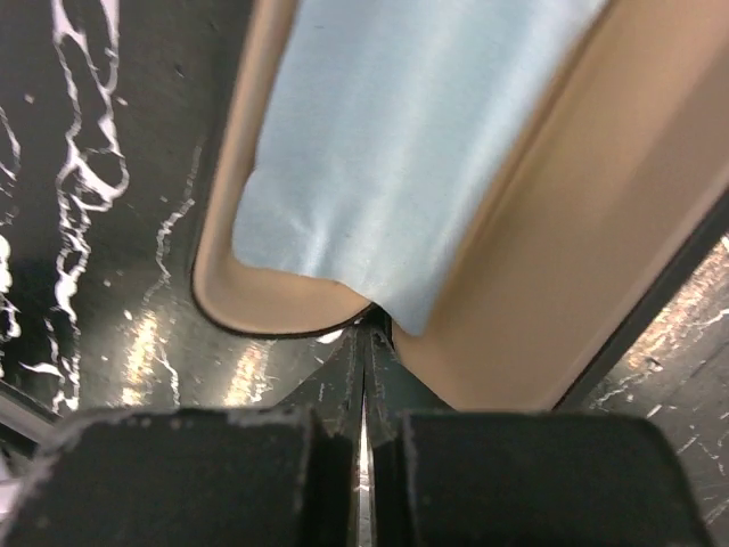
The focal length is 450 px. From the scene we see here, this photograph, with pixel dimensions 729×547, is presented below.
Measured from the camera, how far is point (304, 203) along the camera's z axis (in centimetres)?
14.5

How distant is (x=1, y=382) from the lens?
0.222m

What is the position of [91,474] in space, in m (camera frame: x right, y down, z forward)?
(-0.020, 0.014, 0.032)

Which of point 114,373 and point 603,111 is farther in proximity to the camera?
point 114,373

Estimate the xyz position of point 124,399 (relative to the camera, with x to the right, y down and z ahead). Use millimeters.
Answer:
(-112, 55, 202)

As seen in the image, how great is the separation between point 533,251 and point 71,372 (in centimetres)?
20.7

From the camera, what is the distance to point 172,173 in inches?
6.03

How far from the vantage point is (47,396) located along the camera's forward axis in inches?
8.52

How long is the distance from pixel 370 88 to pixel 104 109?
0.094 metres

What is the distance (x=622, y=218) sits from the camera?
0.365ft

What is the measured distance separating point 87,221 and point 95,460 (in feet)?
0.551

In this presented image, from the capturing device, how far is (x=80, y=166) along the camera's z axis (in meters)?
0.162

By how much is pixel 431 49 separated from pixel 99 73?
11.0cm

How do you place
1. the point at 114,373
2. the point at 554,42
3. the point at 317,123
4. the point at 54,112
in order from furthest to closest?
the point at 114,373 → the point at 54,112 → the point at 317,123 → the point at 554,42

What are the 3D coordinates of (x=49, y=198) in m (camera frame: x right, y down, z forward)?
(-0.124, -0.031, 0.171)

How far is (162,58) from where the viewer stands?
0.456 feet

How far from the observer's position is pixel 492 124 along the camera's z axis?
12.4 centimetres

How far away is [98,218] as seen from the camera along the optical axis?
168mm

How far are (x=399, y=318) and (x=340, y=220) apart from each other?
0.037 meters

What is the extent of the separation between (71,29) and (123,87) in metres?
0.024

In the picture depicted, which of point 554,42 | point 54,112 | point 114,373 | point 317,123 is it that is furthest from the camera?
point 114,373

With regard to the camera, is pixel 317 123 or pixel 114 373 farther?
pixel 114 373

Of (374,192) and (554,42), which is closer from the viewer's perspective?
(554,42)
